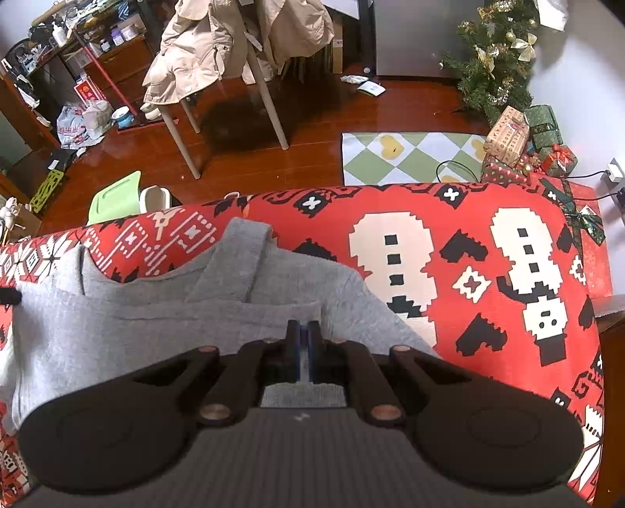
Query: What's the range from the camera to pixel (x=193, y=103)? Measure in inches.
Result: 51.9
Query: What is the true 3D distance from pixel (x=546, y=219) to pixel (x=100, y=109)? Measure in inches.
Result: 85.3
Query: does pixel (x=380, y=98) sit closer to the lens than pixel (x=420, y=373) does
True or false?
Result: false
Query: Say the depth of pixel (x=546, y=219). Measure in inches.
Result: 8.2
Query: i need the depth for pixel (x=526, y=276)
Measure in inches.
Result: 7.6
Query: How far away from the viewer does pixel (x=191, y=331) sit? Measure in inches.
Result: 8.1
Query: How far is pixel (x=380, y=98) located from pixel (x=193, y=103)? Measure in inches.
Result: 37.5
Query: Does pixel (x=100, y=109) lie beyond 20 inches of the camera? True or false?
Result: true
